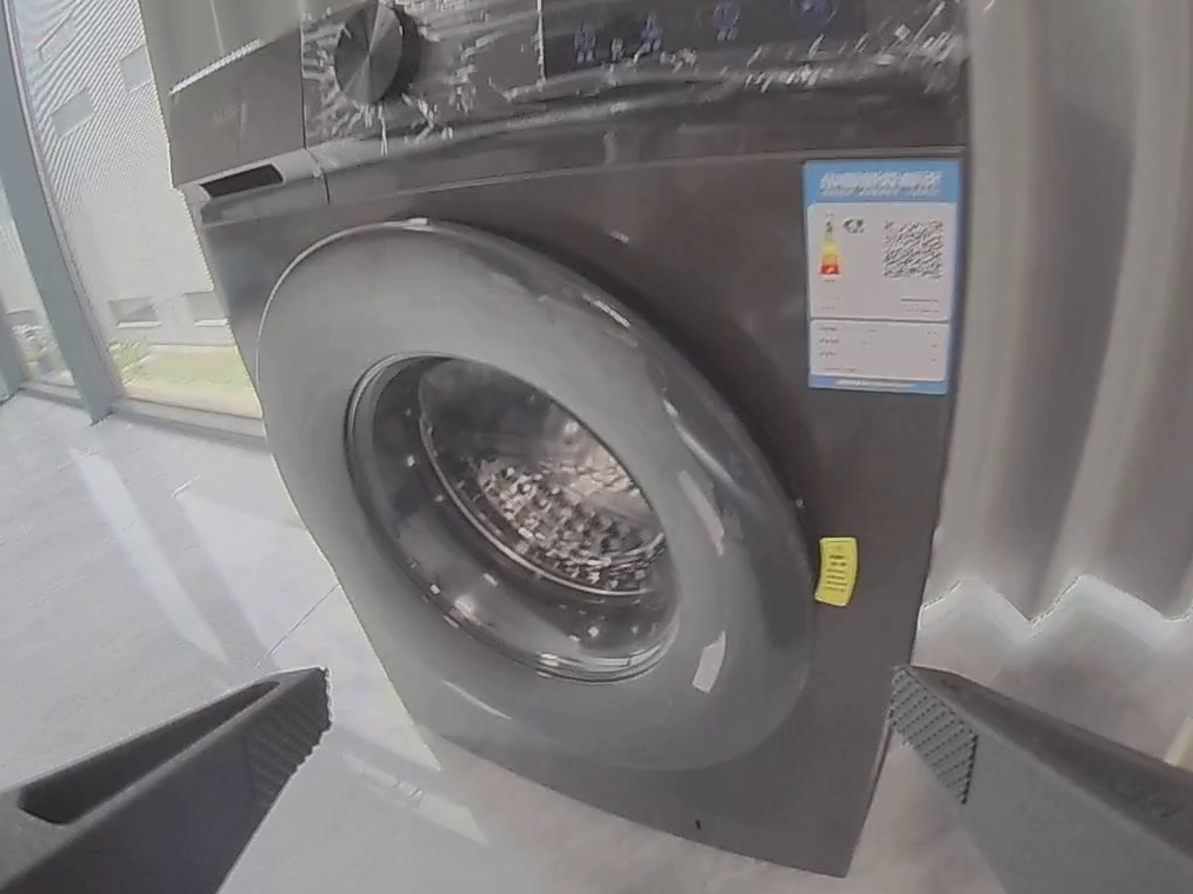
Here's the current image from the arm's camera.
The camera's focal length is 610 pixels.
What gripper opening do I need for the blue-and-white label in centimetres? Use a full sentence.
The true width of the blue-and-white label is 6.7 cm.
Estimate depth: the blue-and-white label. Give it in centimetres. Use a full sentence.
The z-distance from the camera to the blue-and-white label is 25.8 cm.
